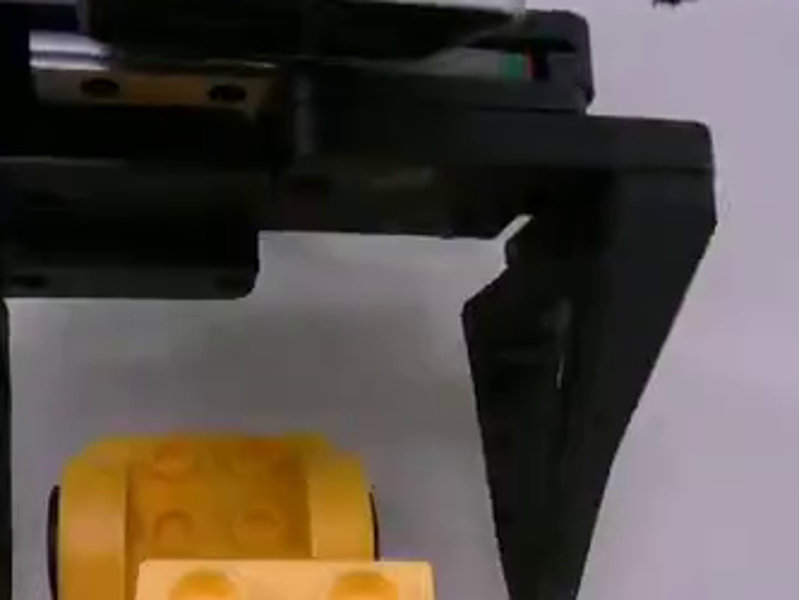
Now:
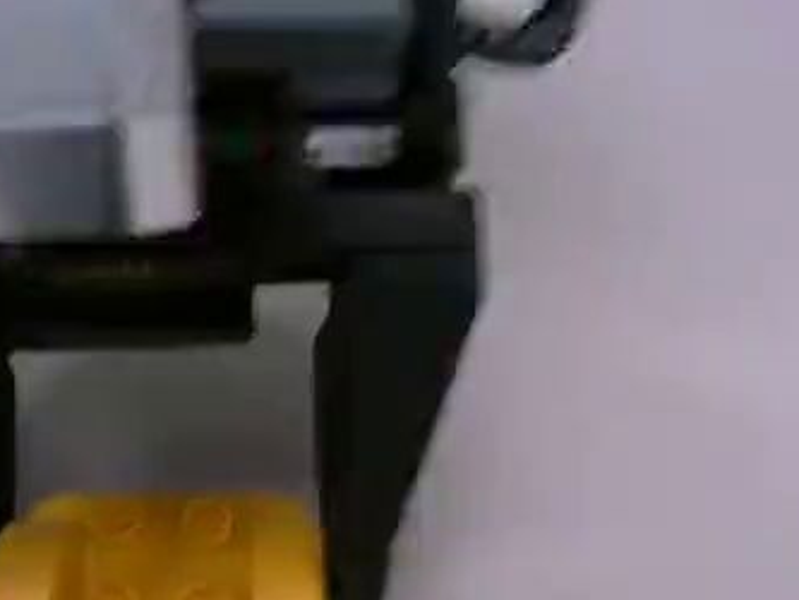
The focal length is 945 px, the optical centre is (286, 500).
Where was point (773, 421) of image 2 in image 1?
[743, 403]
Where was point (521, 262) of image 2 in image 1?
hidden
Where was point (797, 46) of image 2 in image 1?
[743, 82]
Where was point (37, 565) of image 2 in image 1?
[109, 502]
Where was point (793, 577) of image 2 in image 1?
[768, 537]
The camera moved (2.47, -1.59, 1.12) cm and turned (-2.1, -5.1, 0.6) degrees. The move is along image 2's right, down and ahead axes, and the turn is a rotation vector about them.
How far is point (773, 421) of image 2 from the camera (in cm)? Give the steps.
Same point in image 1: (743, 403)
Lens distortion: small
With the camera's turn undone = (743, 403) rotated by (2.1, 5.1, -0.6) degrees = (853, 357)
Parallax in x = 853 - 773 = 80 px
Pixels from centre = 853 - 286 = 567 px
Depth = (focal length * move right - pixels from centre * move ahead) / parallax = (945 * 2.47 - 567 * 1.12) / 80 = (2334.15 - 635.04) / 80 = 1699.11 / 80 = 21.2 cm
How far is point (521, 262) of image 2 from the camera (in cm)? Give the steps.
Same point in image 1: hidden, so can't triangulate
Depth by eye: about 23.6 cm
